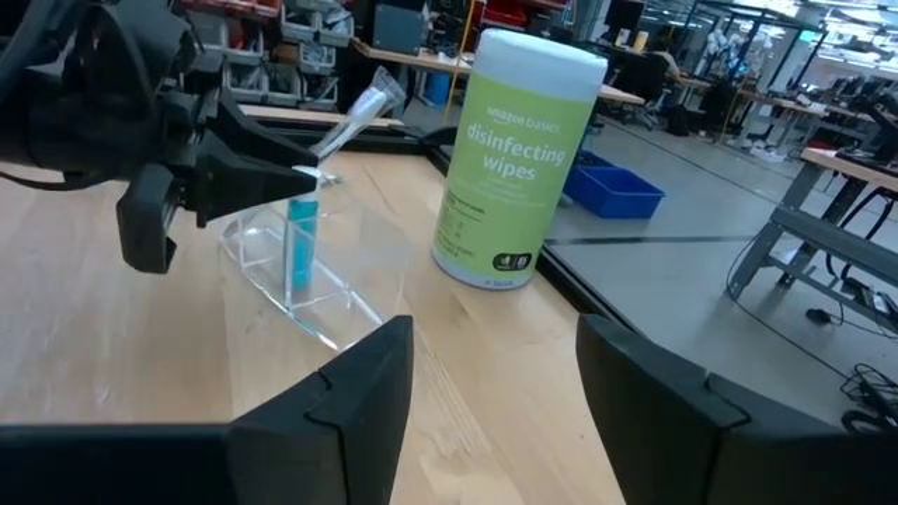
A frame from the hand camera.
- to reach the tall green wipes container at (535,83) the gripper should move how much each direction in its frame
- 5.1 cm to the right, 5.7 cm up and 25.9 cm forward, relative to the hand.
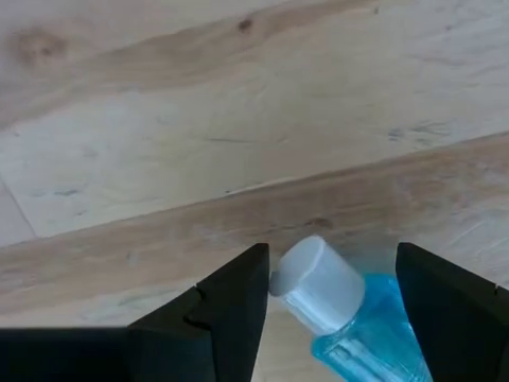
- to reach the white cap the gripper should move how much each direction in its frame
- 0.5 cm to the left, 0.3 cm down and 1.2 cm back, relative to the hand.
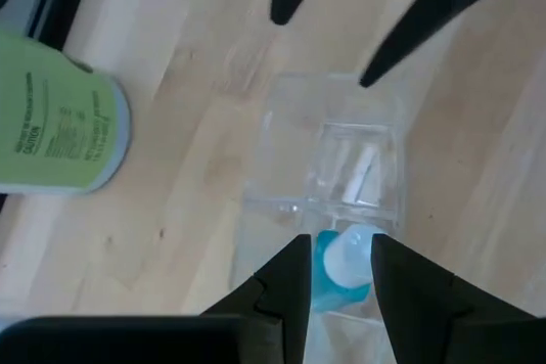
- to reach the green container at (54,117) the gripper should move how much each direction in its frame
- 16.5 cm to the left, 2.7 cm up and 10.5 cm forward, relative to the hand.
